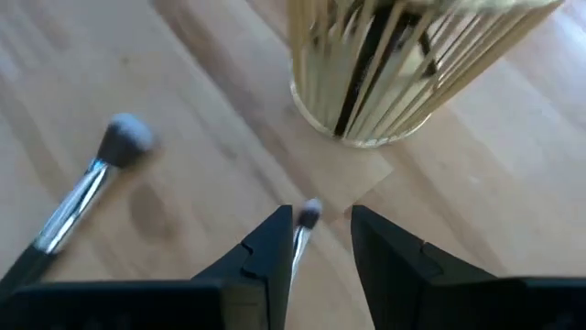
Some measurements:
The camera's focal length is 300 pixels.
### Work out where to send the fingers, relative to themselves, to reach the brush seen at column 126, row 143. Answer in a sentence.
You'd move 0.095 meters to the left, 0.015 meters up and 0.045 meters forward.

